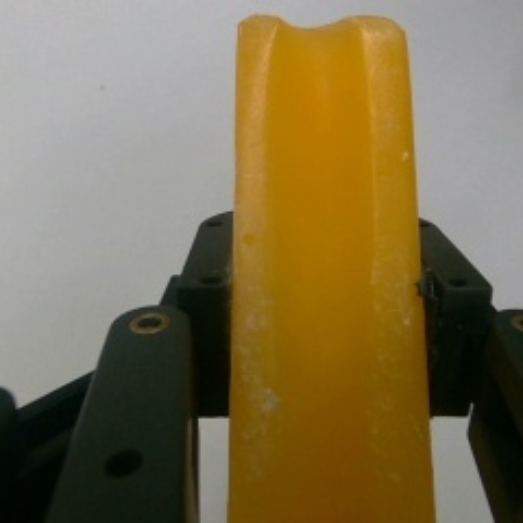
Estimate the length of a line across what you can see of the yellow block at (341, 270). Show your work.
True span ≈ 3.1 cm
Edges: (234, 270), (419, 270)
Apparent span = 419 − 234 = 185 px
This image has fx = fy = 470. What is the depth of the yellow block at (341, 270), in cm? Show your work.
Depth = focal length × true span ÷ apparent span = 470 × 3.1 ÷ 185 = 7.9 cm
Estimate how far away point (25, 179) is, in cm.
25.3
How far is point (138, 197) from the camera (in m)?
0.254
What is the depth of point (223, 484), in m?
0.205
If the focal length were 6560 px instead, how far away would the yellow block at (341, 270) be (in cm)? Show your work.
Depth = focal length × true span ÷ apparent span = 6560 × 3.1 ÷ 185 = 109.9 cm
